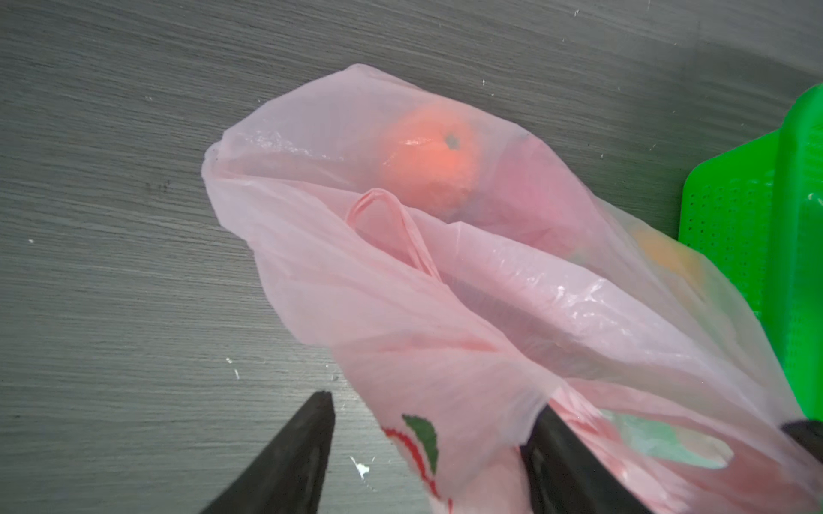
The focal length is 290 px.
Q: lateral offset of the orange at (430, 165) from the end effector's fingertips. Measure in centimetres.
Should be 1.0 cm right.
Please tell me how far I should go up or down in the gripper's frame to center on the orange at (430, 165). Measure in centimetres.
It's 3.8 cm up in the gripper's frame.
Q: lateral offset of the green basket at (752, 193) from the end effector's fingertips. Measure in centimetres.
Should be 25.2 cm right.
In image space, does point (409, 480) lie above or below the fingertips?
In the picture, point (409, 480) is below the fingertips.
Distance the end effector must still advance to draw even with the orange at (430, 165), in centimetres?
The orange at (430, 165) is 17.4 cm ahead.
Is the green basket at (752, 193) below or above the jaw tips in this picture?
The green basket at (752, 193) appears above the jaw tips in the picture.
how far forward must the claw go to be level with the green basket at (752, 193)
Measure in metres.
Estimated 0.144 m.
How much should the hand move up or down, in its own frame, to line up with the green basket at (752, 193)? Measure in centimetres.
Move the gripper 2.4 cm up.
